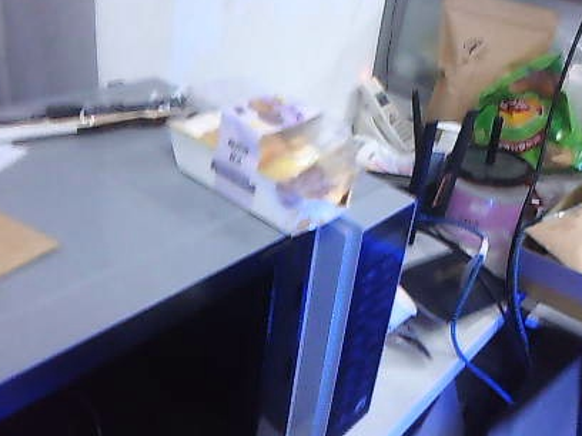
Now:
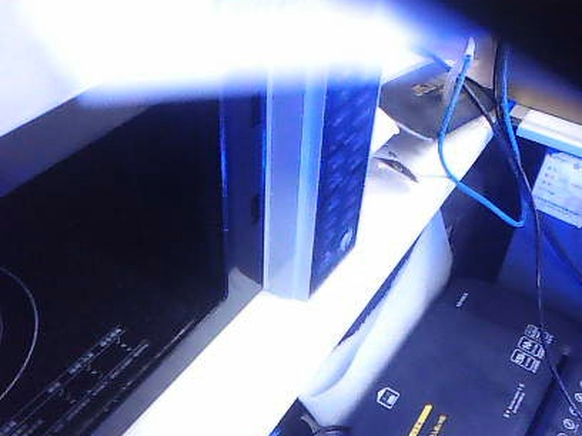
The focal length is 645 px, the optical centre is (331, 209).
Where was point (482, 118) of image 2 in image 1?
[494, 306]
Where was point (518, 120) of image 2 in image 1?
[527, 311]
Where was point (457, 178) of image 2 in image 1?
[466, 358]
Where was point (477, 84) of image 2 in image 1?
[491, 274]
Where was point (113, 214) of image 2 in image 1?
[172, 359]
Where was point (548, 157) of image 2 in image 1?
hidden
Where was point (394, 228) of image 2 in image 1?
[405, 398]
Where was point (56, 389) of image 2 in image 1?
out of view
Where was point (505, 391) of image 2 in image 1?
out of view
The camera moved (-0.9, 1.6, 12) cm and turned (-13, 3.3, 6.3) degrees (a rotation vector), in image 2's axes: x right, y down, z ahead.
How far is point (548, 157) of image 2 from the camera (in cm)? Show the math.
Same point in image 1: hidden, so can't triangulate
Estimated depth ≈ 77.2 cm
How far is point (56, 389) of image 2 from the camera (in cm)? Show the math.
Same point in image 1: out of view, so can't triangulate
Estimated depth ≈ 39.8 cm
